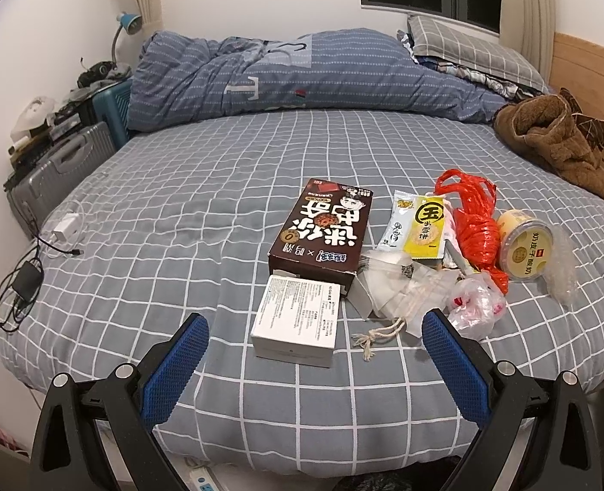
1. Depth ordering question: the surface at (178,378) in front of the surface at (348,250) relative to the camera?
yes
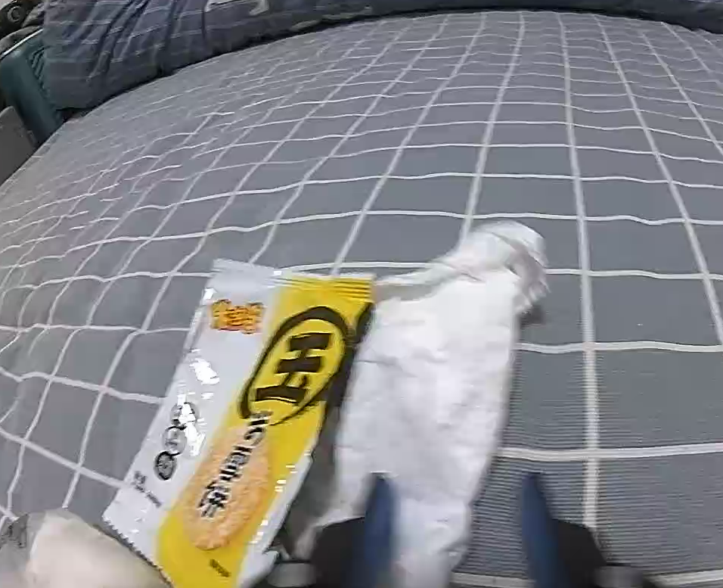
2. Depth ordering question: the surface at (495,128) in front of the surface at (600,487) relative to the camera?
no
